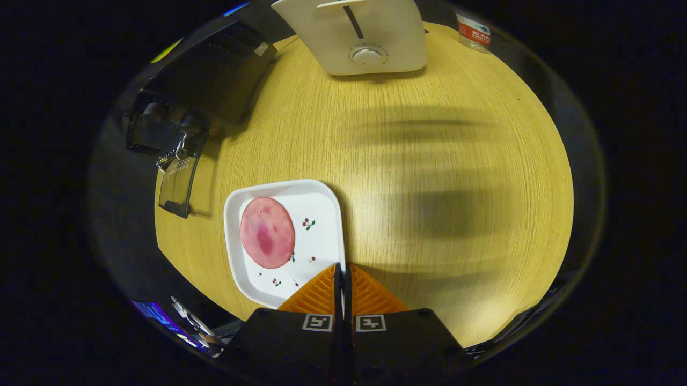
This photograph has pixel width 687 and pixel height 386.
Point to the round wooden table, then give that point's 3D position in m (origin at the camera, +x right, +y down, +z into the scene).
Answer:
(429, 187), at (0.064, -0.007, 0.127)

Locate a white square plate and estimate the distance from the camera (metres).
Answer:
(322, 214), 0.154 metres

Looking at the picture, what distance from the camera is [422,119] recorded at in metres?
0.14

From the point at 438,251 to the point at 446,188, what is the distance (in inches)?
2.25

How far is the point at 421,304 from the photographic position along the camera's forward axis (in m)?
0.11

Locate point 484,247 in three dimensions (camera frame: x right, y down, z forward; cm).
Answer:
(11.1, 4.9, 10.1)

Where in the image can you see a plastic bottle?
(474,31)

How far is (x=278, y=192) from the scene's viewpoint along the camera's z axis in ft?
0.54

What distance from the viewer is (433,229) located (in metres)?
0.12

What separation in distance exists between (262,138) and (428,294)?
10.93 inches

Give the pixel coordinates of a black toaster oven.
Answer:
[214, 74]

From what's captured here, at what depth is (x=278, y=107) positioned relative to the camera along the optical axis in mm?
205

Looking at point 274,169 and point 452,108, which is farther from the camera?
point 274,169

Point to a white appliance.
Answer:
(370,38)

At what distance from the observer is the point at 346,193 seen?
15.1 cm

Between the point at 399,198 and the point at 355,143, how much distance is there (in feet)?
0.23

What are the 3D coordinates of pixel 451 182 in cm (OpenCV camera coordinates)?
(8.3, -1.3, 12.0)

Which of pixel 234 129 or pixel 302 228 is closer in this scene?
pixel 302 228

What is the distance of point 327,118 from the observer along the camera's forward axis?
0.17 metres

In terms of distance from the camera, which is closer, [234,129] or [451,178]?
[451,178]

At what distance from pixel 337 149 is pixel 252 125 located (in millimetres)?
169

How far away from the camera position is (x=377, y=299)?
3.37 inches
